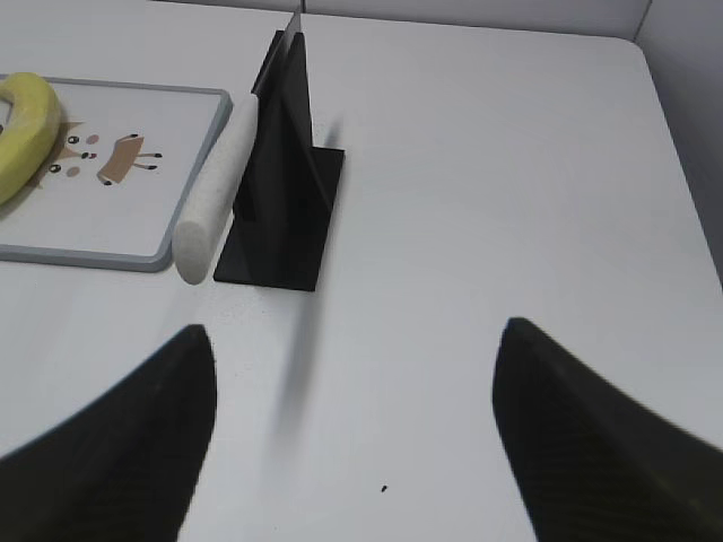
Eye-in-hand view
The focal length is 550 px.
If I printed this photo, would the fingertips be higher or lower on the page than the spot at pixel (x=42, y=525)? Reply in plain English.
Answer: The fingertips are higher in the photo.
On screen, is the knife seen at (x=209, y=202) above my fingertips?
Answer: Yes.
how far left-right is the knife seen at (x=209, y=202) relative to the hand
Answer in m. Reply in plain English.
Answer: The lateral move that lines the hand up with the knife seen at (x=209, y=202) is 0.070 metres to the left.
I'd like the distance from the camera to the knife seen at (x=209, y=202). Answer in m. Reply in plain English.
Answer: Looking through the camera, the knife seen at (x=209, y=202) is about 0.271 metres away.
